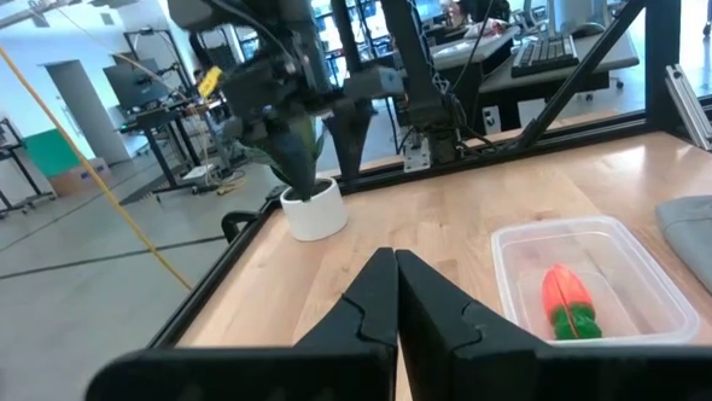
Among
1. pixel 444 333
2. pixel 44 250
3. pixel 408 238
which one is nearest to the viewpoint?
pixel 444 333

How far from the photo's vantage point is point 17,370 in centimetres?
221.6

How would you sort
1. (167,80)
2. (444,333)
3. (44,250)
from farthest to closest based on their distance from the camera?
(167,80) → (44,250) → (444,333)

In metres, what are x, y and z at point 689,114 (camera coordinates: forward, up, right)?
(0.575, 0.130, 0.504)

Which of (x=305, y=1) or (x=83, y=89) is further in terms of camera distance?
(x=83, y=89)

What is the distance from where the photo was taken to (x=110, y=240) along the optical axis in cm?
384.3

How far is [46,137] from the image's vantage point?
562.8 centimetres

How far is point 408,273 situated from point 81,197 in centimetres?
695.0

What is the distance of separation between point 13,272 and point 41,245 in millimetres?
628

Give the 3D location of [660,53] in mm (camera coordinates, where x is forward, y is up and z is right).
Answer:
(599, 230, 479)

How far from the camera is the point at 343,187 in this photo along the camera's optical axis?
78.6 centimetres

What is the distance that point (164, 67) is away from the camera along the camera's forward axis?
4977mm

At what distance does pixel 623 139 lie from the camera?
2.142ft

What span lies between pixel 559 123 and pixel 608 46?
17.5cm

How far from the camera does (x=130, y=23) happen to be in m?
5.384

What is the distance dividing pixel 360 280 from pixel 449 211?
532mm

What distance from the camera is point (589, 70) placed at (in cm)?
63.1

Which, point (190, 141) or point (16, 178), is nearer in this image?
point (190, 141)

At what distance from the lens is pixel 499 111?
1045 mm

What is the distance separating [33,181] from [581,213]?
23.335 ft

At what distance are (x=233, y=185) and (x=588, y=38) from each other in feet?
12.701

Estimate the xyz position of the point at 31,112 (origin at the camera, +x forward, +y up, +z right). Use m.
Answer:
(5.527, 1.231, -4.564)

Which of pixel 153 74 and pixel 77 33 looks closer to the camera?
pixel 153 74
